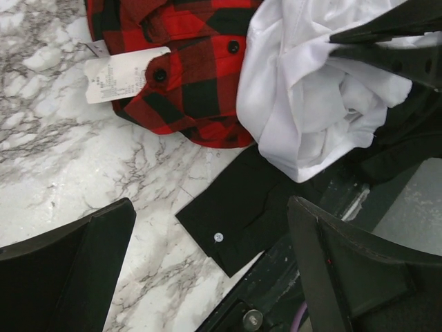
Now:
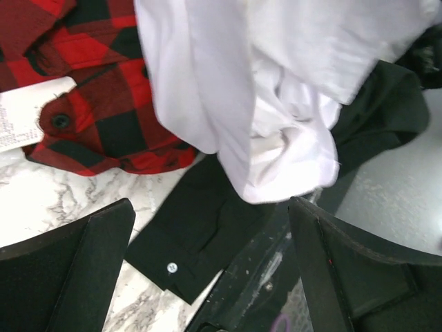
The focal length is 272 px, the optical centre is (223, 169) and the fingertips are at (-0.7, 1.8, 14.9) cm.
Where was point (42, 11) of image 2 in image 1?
out of view
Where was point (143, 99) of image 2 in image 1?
[225, 71]
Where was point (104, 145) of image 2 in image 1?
[185, 107]
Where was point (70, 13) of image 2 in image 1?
out of view
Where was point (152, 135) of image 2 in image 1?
[226, 103]
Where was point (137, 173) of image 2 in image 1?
[201, 144]
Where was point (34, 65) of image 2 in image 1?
[145, 32]
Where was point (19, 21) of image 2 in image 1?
out of view
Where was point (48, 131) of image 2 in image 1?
[149, 82]
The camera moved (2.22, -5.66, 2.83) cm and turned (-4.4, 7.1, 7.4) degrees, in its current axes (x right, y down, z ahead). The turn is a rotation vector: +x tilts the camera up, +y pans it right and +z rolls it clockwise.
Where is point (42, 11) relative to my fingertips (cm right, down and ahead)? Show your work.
In image 1: out of view, so can't triangulate
Depth by eye ≈ 19.2 cm
Right of the camera ≈ -13.0 cm
Down from the camera ≈ -11.3 cm
From the fingertips = (right, down, depth) − fingertips = (-13.0, -11.3, 19.2) − (-0.7, 1.8, 14.9) = (-12.3, -13.1, 4.3) cm
Between the fingers? no
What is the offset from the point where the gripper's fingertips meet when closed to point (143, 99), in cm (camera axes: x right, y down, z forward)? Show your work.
In image 1: (225, 71)
Lens distortion: small
Without the rotation = (225, 71) rotated by (4.4, -7.1, -7.4) degrees = (176, 48)
Shift in y = 48 − 99 = -51 px
Pixels from centre = 48 − 169 = -121 px
Depth = (focal length × move down − pixels from centre × move ahead) / shift = (272 × (-5.66) − (-121) × 2.83) / (-51) = (-1539.52 − (-342.43)) / (-51) = -1197.09 / (-51) = 23.5 cm
Right of the camera = (x − centre x) × depth / focal length = (143 − 223) × 23.5 / 272 = -6.9 cm
Down from the camera = (y − centre y) × depth / focal length = (99 − 169) × 23.5 / 272 = -6.0 cm
From the fingertips = (right, down, depth) − fingertips = (-6.9, -6.0, 23.5) − (-0.7, 1.8, 14.9) = (-6.2, -7.8, 8.6) cm
Between the fingers? no
